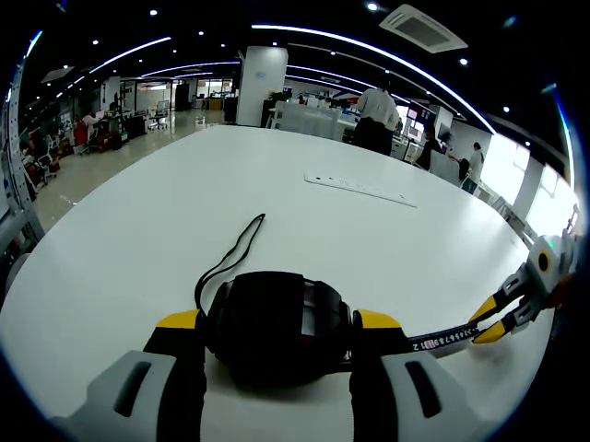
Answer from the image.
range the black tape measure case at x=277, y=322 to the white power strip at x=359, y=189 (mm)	411
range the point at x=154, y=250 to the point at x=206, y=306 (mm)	97
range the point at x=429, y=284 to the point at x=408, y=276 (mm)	38
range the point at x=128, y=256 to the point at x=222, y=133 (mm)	670
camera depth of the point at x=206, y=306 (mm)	152
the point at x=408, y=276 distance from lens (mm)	219
